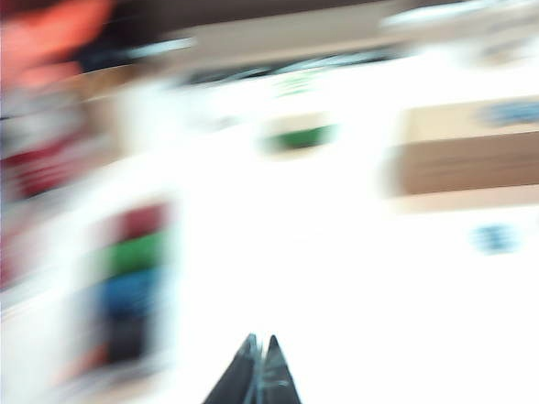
[request] lateral offset of the box at x=511, y=140 from the gripper fingers? I need it in centimetres.
[reply] right by 20.6 centimetres
[request] Ignoring left-right and up-down, how far ahead of the fingers along the gripper's axis is the box at x=511, y=140? I need it in centimetres.
[reply] approx. 30.5 centimetres
